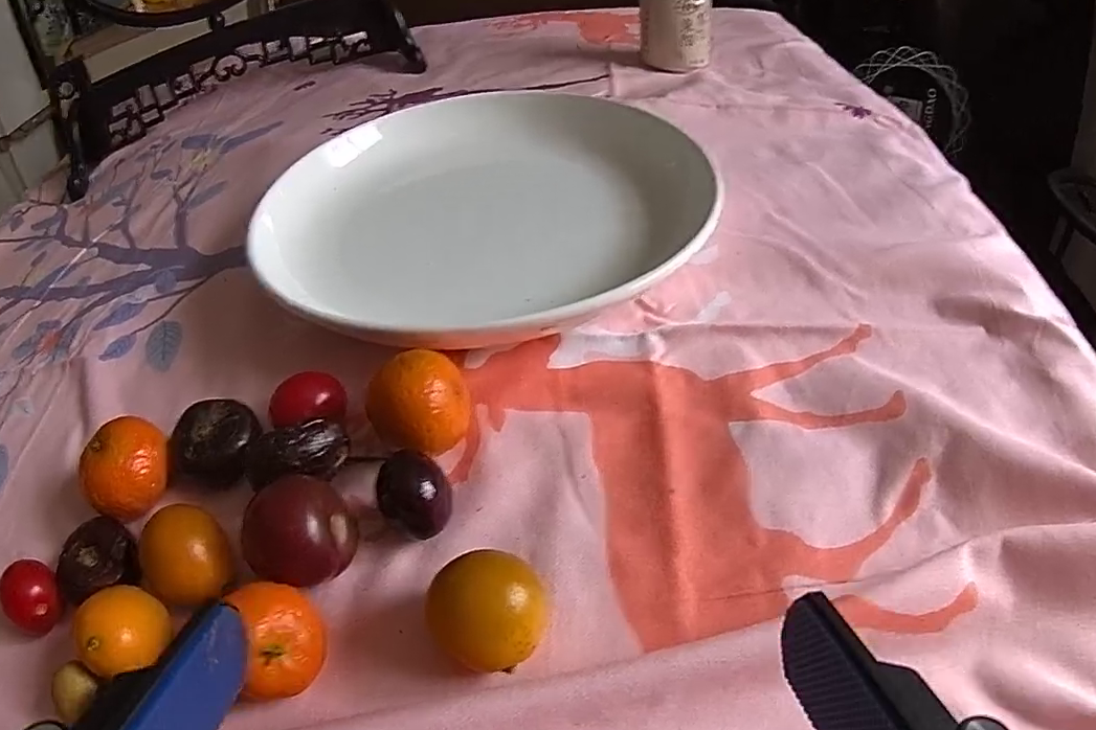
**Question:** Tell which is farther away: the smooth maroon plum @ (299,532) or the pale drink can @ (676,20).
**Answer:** the pale drink can

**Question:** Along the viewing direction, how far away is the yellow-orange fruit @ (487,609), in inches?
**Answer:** around 7.0 in

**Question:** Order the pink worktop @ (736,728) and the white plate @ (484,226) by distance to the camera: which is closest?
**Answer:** the pink worktop

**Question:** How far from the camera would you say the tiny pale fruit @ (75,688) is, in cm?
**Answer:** around 16.7 cm

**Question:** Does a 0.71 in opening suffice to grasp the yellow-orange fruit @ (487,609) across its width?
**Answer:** no

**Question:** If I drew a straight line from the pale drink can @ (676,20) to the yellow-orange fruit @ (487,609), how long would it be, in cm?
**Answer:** around 51.9 cm

